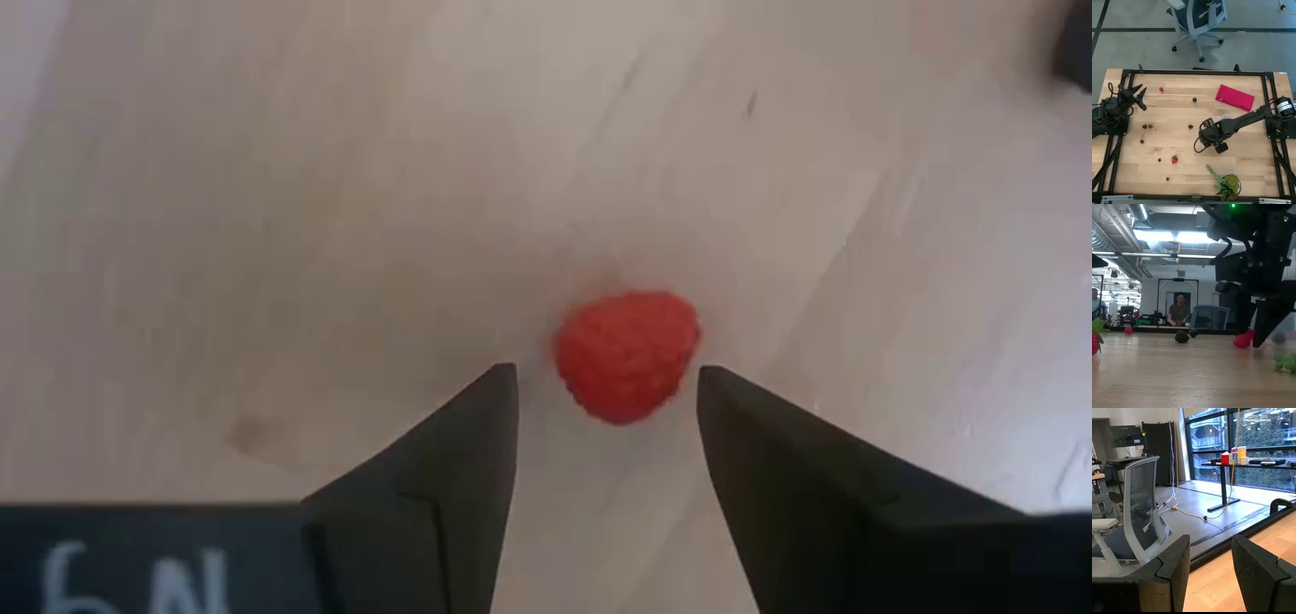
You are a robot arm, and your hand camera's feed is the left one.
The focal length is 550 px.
1.6 cm wide hole, the small red raspberry-like fruit near column 630, row 357 pass or not
nope
